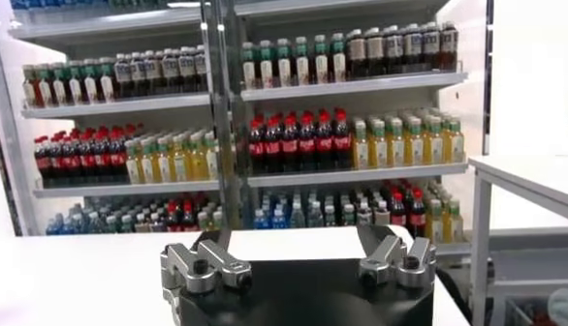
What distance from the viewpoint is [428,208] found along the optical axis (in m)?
1.279

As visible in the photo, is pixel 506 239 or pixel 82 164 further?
pixel 506 239

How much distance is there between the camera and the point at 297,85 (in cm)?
131.4

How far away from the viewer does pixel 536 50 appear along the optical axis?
156.9cm

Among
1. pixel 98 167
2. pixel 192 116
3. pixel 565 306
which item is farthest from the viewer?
pixel 192 116

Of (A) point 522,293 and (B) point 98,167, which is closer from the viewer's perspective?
(A) point 522,293

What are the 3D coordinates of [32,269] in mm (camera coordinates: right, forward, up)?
(-429, 548, -182)

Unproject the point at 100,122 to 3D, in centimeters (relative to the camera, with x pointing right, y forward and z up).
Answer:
(-94.0, 164.7, 20.8)

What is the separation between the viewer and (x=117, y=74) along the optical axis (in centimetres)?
135.6

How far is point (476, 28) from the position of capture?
1317mm

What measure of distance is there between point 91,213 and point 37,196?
9.65 inches

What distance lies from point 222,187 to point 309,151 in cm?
37.7

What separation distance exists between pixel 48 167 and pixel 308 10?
1.321 meters

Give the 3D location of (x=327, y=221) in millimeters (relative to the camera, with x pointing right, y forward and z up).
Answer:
(179, 1325, -240)

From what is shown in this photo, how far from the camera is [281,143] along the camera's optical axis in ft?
4.357

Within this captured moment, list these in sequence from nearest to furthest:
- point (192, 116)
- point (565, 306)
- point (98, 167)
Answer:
point (565, 306) < point (98, 167) < point (192, 116)

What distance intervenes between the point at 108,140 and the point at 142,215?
359mm

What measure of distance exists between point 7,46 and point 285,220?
6.194 feet

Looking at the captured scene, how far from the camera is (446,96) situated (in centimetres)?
150.6

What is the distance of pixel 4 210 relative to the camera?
2.157 m

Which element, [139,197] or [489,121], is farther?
[139,197]

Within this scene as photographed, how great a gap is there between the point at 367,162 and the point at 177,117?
3.134ft

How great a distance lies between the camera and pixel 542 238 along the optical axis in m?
1.786
